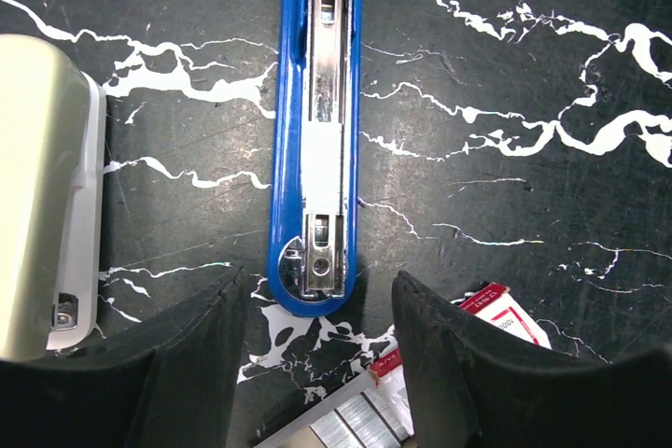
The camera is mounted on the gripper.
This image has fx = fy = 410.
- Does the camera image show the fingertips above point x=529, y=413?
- Yes.
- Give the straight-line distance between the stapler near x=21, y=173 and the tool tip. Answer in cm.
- 10 centimeters from the fingertips.
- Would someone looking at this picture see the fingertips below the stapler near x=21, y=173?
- Yes.
